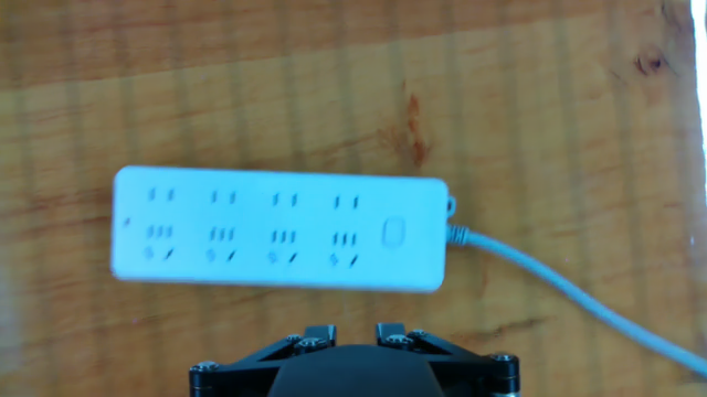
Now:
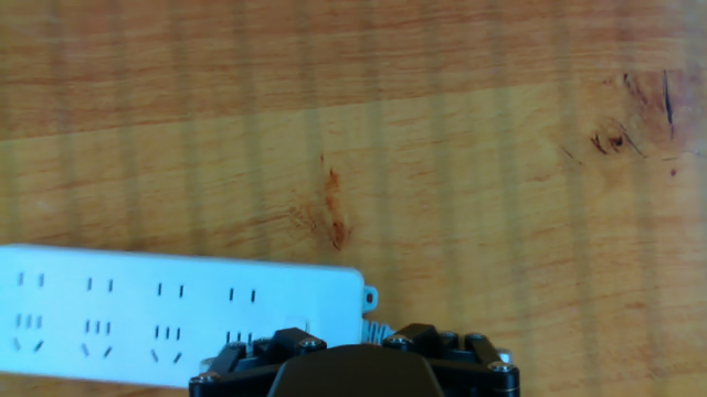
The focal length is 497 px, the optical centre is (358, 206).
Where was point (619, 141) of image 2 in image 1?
[657, 63]
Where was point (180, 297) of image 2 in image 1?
[292, 205]
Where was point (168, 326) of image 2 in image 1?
[284, 231]
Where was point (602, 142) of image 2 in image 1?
[643, 64]
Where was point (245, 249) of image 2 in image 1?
[339, 167]
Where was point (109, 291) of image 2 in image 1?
[230, 203]
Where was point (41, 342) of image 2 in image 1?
[172, 249]
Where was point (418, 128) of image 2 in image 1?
[487, 56]
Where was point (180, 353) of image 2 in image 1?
[295, 253]
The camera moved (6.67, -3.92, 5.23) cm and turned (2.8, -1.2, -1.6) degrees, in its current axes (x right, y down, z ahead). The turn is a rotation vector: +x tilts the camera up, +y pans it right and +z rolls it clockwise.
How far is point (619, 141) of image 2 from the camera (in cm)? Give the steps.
Match in image 1: (657, 63)
Lens distortion: small
Corrected for the turn = (657, 63) rotated by (-2.8, 1.2, 1.6) degrees = (671, 96)
Shift in x = 671 - 619 = 52 px
Pixels from centre = 671 - 358 = 313 px
Depth = (focal length * move right - pixels from centre * move ahead) / shift = (497 * 6.67 - 313 * 5.23) / 52 = (3314.99 - 1636.99) / 52 = 1678 / 52 = 32.3 cm
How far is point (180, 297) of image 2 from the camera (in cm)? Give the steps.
Match in image 1: (292, 205)
Lens distortion: small
Corrected for the turn = (292, 205) rotated by (-2.8, 1.2, 1.6) degrees = (302, 228)
Shift in x = 302 - 180 = 122 px
Pixels from centre = 302 - 358 = -56 px
Depth = (focal length * move right - pixels from centre * move ahead) / shift = (497 * 6.67 - (-56) * 5.23) / 122 = (3314.99 - (-292.88)) / 122 = 3607.87 / 122 = 29.6 cm
